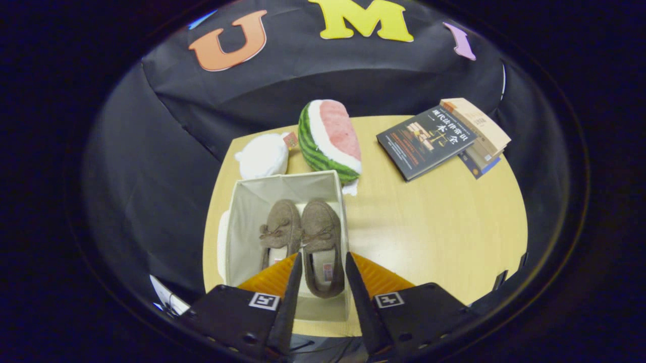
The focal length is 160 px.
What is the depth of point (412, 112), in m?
0.609
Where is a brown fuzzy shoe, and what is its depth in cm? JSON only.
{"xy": [285, 225], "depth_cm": 29.1}
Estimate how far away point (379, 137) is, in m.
0.435
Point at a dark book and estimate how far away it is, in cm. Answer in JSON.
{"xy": [431, 136], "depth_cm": 36.1}
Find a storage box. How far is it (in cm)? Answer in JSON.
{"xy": [259, 192], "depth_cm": 29.9}
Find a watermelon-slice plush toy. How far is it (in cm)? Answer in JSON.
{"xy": [328, 140], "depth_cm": 33.6}
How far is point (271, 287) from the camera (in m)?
0.081
